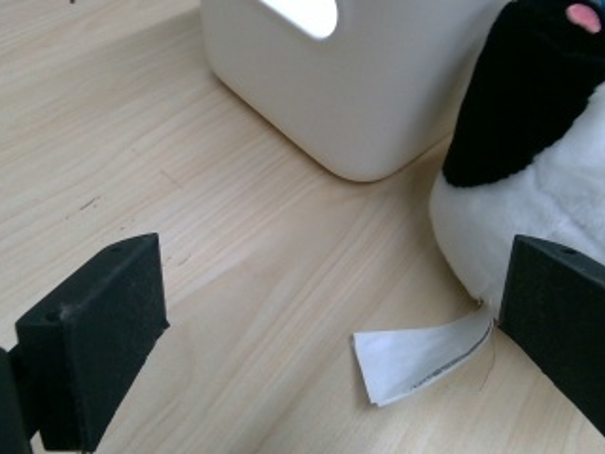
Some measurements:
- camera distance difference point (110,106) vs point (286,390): 3 inches
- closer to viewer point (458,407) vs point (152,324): point (152,324)
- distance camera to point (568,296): 3 inches
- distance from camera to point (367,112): 8 inches
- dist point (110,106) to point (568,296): 11 inches
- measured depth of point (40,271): 8 inches
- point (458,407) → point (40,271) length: 8 inches
